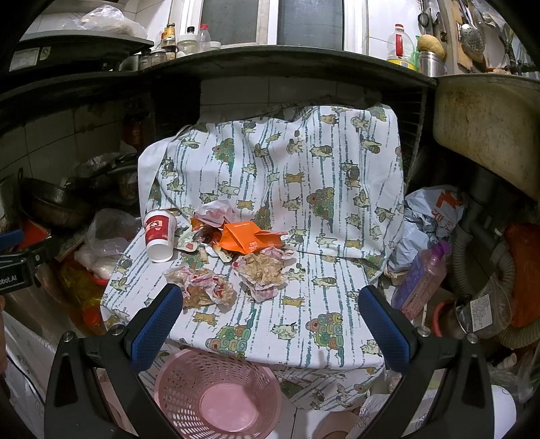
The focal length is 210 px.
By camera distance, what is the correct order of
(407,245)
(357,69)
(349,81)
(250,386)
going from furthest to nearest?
1. (349,81)
2. (407,245)
3. (250,386)
4. (357,69)

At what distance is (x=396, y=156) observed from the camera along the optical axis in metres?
0.391

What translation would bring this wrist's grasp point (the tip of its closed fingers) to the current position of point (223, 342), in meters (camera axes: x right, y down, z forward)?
(-0.073, 0.148, 0.154)

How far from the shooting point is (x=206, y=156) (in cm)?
51.8

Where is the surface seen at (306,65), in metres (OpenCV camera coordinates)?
(0.101, -0.433, 0.435)

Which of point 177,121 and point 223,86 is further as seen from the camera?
point 223,86

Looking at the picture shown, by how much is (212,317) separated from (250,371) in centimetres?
21.1

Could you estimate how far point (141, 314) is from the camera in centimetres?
7.6

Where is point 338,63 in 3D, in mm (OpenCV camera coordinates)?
(166, -389, 366)

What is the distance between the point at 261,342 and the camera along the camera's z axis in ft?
0.950

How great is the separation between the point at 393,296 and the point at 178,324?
23.97 inches

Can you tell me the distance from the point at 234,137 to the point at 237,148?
0.034 m

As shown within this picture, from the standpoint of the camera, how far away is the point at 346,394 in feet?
1.015

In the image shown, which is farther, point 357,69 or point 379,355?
point 357,69

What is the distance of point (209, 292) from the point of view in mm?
291

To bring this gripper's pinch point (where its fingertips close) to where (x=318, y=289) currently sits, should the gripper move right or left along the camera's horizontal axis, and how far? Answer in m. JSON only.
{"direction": "right", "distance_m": 0.096}

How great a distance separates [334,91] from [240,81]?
1.202ft

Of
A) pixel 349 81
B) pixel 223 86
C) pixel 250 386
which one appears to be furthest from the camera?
pixel 223 86

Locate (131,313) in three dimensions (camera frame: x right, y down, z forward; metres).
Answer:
(-0.256, 0.163, 0.297)

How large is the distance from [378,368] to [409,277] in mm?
310

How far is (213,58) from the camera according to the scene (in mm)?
371

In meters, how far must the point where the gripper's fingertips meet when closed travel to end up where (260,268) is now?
0.239

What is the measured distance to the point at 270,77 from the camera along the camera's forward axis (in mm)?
649

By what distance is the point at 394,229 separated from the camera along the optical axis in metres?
0.451

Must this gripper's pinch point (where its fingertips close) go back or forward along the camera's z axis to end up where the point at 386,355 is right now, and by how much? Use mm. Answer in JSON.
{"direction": "back", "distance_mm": 60}

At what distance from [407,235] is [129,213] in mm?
875

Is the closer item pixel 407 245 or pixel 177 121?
pixel 407 245
